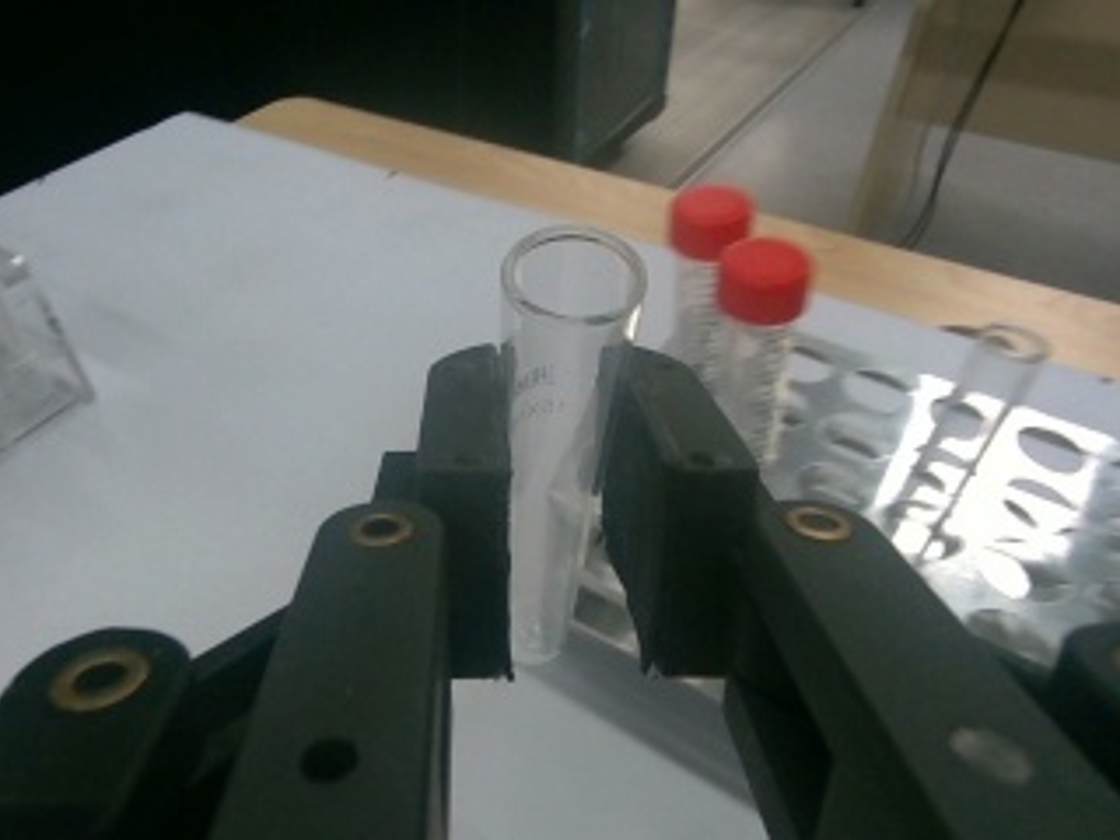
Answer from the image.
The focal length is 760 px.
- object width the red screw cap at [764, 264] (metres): 0.02
